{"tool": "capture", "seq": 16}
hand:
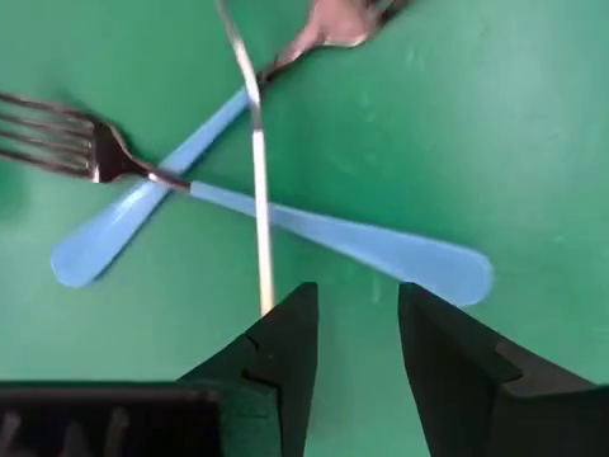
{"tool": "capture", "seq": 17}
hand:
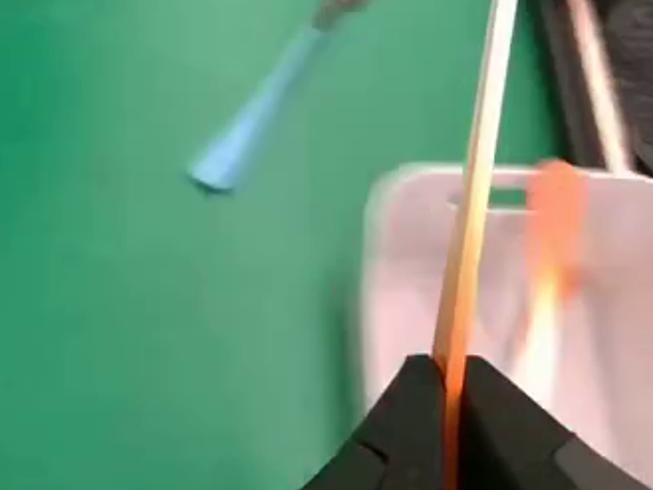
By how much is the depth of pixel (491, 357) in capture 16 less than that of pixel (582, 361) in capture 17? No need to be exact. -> 261 mm
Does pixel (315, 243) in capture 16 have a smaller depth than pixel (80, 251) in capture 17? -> yes
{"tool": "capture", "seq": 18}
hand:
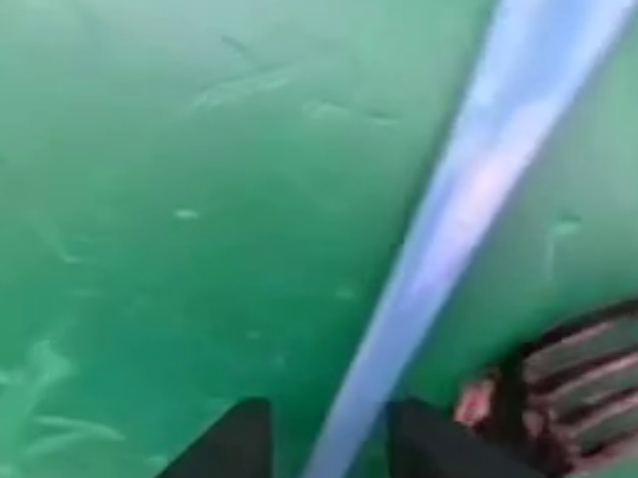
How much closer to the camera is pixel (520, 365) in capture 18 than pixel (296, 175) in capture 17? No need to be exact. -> 229 mm
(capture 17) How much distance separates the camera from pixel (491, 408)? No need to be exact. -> 81 mm
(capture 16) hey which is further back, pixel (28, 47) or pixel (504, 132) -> pixel (28, 47)
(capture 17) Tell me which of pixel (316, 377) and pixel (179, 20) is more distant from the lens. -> pixel (179, 20)
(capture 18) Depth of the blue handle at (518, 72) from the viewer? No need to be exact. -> 114 mm
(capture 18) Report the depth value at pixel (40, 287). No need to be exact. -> 115 mm
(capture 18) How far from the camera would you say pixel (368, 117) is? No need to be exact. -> 115 mm
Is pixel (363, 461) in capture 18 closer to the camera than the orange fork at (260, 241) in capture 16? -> yes
